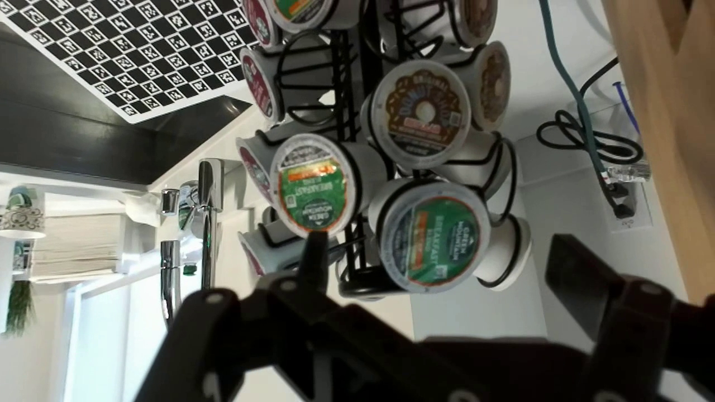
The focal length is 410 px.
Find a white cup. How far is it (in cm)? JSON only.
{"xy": [328, 175], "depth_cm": 18.8}
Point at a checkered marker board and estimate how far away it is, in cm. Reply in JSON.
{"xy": [147, 51], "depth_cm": 45.9}
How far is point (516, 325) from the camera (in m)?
0.754
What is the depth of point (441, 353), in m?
0.090
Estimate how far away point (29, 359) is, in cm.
210.8
